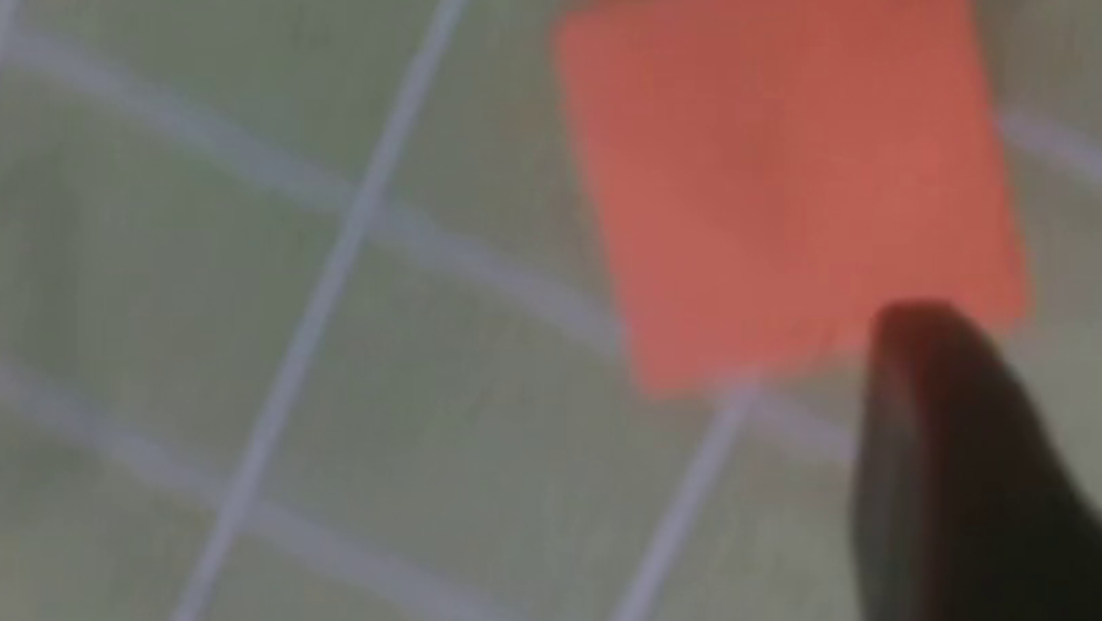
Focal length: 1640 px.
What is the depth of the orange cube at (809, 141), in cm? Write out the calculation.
Actual span ≈ 3.5 cm
Edges: (589, 190), (992, 102)
Span in the image = √((992 − 589)² + (190 − 102)²) = 412 px
Distance = focal length × actual span ÷ span in the image = 1640 × 3.5 ÷ 412 = 13.9 cm
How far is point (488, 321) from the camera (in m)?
0.191
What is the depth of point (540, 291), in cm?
18.9
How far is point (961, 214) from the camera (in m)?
0.140
